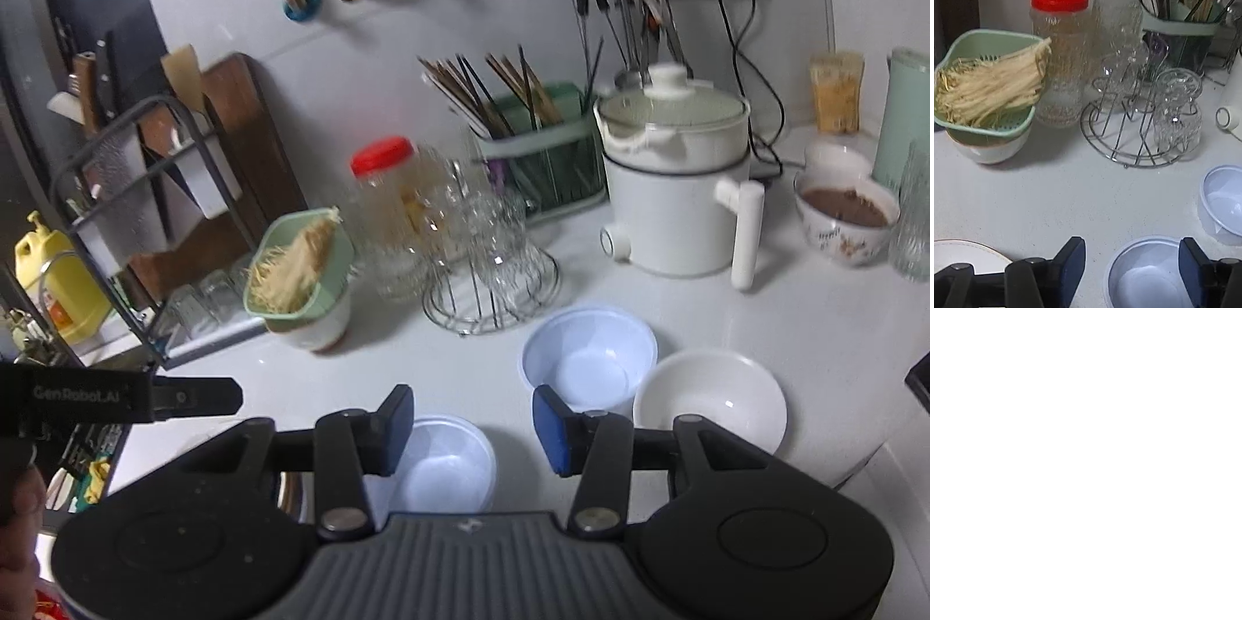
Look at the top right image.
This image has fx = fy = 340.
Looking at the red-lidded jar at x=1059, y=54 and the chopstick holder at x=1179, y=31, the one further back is the chopstick holder.
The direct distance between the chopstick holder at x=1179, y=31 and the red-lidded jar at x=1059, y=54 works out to 9 in.
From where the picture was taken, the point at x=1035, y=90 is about 14 in away.
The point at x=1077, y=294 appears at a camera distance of 13 in.
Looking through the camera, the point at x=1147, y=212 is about 17 in away.
